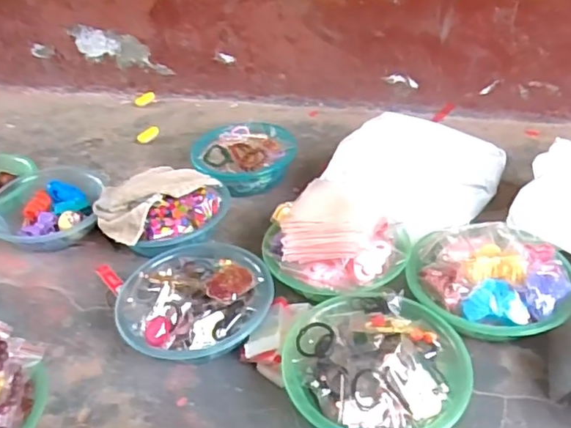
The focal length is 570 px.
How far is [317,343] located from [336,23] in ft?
2.90

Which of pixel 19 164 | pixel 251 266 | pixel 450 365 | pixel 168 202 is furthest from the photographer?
pixel 19 164

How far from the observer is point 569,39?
1.29 metres

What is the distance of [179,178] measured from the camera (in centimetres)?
107.2

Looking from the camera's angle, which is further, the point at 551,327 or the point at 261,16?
the point at 261,16

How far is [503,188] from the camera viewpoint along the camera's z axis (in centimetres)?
119.1

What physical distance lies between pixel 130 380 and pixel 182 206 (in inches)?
12.80

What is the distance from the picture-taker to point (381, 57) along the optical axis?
142.3 cm

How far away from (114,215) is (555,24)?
1.02 meters

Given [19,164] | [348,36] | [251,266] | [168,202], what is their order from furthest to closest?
1. [348,36]
2. [19,164]
3. [168,202]
4. [251,266]

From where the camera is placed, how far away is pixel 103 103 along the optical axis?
5.516ft

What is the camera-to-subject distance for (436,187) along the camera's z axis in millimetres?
1122

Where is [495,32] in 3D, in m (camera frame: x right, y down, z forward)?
(0.479, -0.415, 1.334)

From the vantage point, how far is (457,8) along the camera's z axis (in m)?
1.32

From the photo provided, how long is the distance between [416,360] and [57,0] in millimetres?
1406

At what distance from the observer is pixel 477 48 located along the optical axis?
1361mm

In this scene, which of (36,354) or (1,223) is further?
(1,223)

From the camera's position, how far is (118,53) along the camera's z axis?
1.63m

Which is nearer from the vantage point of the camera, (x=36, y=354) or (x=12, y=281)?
(x=36, y=354)

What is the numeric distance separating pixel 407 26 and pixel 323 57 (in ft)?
0.71

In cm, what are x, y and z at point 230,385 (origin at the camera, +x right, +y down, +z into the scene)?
(-7.9, 24.4, 81.4)

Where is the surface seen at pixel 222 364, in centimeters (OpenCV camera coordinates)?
(-9.4, 22.3, 84.6)

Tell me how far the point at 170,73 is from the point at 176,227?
0.76m
